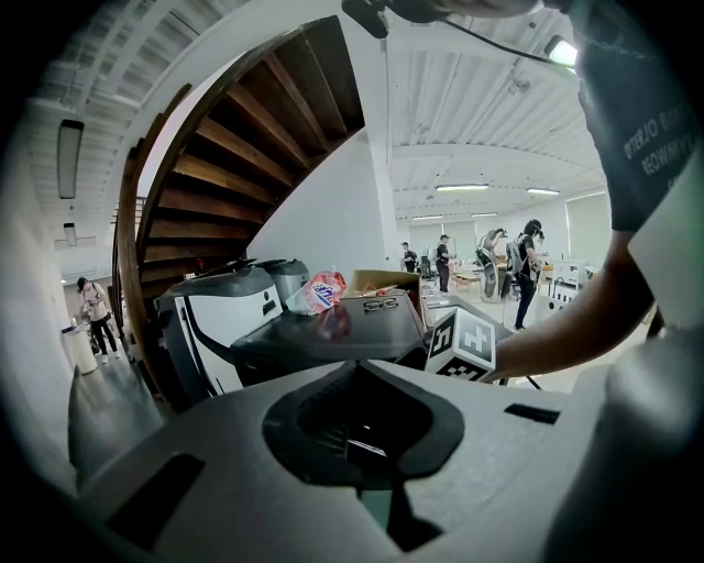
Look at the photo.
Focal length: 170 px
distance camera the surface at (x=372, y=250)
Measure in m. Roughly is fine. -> 1.8 m
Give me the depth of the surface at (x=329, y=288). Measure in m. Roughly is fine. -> 0.7 m
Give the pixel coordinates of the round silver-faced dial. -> No round silver-faced dial in view, so I can't say.
